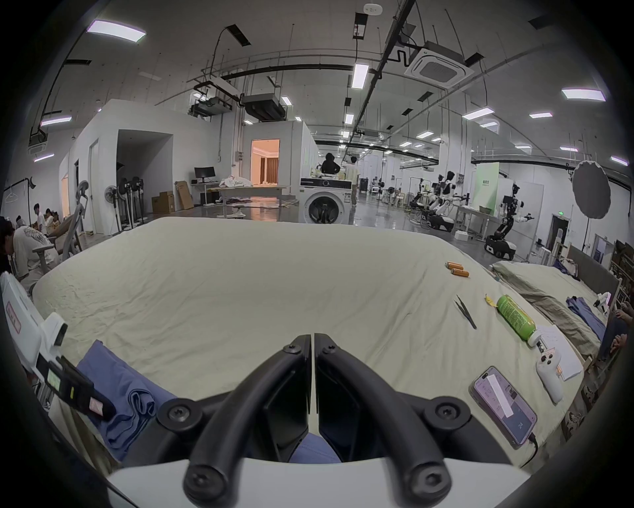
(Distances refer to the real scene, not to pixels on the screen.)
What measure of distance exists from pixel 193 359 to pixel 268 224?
2.795ft

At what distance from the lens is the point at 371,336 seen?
314mm

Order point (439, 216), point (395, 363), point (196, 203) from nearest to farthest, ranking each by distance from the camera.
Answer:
point (395, 363), point (439, 216), point (196, 203)

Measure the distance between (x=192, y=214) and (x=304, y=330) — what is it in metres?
5.05

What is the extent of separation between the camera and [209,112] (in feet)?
14.83

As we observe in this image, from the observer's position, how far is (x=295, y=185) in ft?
21.87

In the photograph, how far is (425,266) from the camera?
0.61 m

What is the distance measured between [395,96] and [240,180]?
8.09m

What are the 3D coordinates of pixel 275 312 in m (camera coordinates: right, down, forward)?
(-0.085, 0.117, 0.362)

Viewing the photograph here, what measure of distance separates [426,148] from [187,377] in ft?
31.25

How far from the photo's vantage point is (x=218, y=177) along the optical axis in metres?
5.93

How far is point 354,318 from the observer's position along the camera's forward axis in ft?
1.18

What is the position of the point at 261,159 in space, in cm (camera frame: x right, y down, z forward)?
(-222.9, -376.0, 663.0)

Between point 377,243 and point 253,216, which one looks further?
point 253,216

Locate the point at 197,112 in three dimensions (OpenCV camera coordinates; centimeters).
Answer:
(-402.3, -478.0, 426.9)

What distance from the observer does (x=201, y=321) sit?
0.31 meters

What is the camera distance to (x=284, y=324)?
0.33 meters

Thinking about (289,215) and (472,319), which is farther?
(289,215)

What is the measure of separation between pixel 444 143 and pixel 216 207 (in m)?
8.24

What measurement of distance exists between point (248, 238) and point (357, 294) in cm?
53.3

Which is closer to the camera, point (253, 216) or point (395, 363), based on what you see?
point (395, 363)

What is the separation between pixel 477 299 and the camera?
1.332 ft

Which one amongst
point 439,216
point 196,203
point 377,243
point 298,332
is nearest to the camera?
point 298,332
